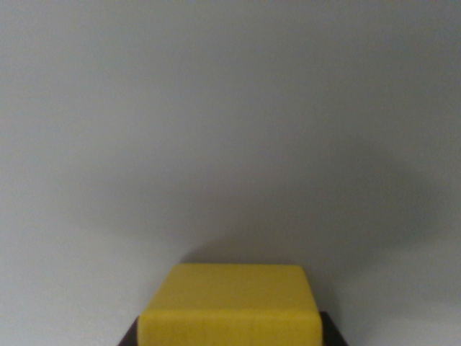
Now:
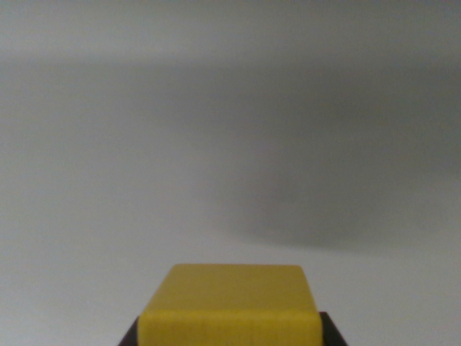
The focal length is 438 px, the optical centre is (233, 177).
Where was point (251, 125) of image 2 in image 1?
[237, 43]
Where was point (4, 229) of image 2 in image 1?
out of view
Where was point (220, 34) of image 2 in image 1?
out of view
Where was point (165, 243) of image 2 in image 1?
[113, 220]
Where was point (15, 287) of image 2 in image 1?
out of view
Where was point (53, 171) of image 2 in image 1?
out of view
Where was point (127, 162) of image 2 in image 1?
[55, 102]
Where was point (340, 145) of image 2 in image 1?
[370, 72]
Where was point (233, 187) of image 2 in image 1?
[212, 137]
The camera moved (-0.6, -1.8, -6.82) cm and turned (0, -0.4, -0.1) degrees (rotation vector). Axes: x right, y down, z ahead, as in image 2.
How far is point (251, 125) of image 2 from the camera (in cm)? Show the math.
Match in image 1: (237, 43)
Lens distortion: small
Corrected for the turn = (237, 43) rotated by (0, 0.4, 0.1) degrees = (240, 43)
Disparity in y = 43 - 125 = -82 px
Pixels from centre = 43 - 177 = -134 px
Depth = (focal length * move down - pixels from centre * move ahead) / disparity = (438 * (-1.8) - (-134) * (-6.82)) / (-82) = (-788.4 - 913.88) / (-82) = -1702.28 / (-82) = 20.8 cm
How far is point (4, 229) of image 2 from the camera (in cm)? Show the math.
Match in image 1: out of view, so can't triangulate
Depth by eye: about 22.9 cm
